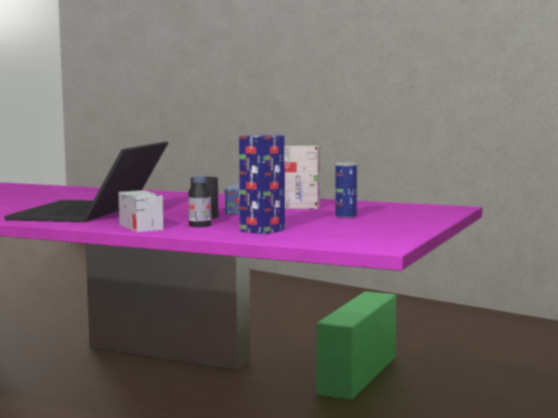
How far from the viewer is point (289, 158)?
2.177m

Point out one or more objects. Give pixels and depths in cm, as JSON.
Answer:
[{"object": "box", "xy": [261, 184], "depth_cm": 178.1}]

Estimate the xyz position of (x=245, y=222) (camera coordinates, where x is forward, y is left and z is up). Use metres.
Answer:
(1.822, 0.074, -0.030)

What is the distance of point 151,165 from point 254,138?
521mm

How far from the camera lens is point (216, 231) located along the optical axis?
1.845 metres

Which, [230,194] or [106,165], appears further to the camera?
[106,165]

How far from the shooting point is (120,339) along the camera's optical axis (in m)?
3.952

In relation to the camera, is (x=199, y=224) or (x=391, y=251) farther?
(x=199, y=224)

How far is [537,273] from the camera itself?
452.1 centimetres

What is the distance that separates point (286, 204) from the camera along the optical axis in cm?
219.5

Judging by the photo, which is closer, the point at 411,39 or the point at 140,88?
the point at 411,39

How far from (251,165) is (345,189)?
307mm

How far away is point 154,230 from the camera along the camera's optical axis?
185.7cm

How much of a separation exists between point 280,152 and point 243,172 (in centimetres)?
9.1

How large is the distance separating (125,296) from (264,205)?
2275mm

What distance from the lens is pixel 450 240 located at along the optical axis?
483.2 cm

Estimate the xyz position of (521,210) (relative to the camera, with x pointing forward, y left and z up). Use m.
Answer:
(4.538, -1.328, -0.007)

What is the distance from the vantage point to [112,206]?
2.108 meters
